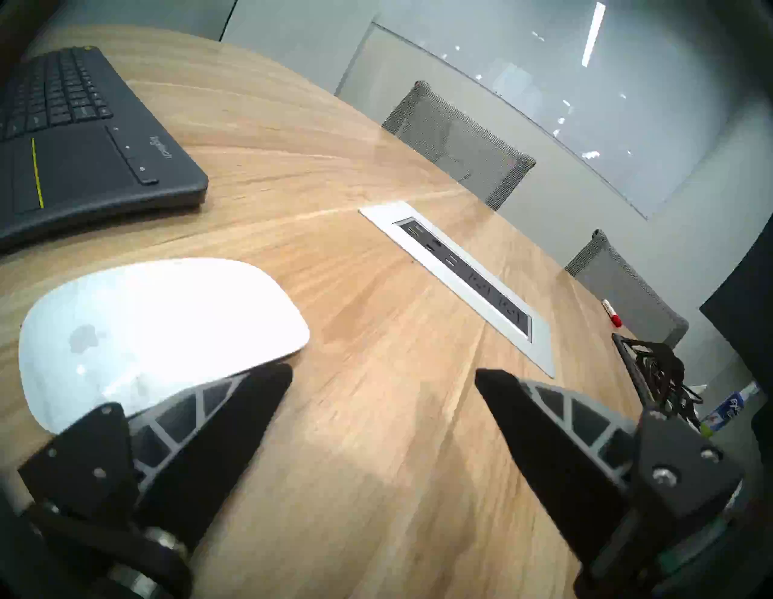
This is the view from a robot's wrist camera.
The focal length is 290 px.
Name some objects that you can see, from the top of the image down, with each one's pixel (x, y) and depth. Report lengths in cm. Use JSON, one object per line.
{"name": "gray mesh chair", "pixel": [490, 169], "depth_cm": 83.9}
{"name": "gray mesh chair", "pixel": [598, 266], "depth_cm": 79.5}

